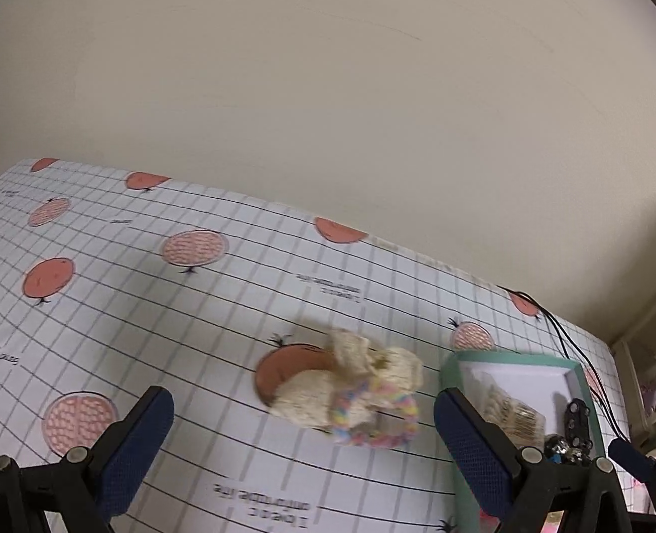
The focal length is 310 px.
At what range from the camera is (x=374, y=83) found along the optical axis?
32.3cm

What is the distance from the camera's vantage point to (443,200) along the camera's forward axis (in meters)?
0.397

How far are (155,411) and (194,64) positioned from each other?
1.432ft

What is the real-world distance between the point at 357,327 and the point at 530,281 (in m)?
0.346

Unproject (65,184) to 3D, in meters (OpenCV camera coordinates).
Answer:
(-0.411, -0.149, 0.348)

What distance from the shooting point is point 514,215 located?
1.247ft

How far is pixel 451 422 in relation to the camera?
0.296ft

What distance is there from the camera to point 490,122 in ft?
1.034

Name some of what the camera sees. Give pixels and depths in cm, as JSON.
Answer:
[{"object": "grid-patterned cloth", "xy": [113, 318], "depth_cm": 22.5}]

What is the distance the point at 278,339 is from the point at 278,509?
0.141m

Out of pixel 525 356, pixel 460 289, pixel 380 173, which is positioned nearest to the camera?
pixel 525 356

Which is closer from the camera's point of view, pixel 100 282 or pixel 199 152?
pixel 100 282

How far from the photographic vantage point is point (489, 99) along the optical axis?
0.297 metres

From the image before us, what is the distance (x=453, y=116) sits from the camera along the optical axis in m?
0.325

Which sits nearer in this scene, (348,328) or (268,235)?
(348,328)

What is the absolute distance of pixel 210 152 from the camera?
41.4 cm

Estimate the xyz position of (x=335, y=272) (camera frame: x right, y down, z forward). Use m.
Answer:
(0.008, 0.006, 0.331)

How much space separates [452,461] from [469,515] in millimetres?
54
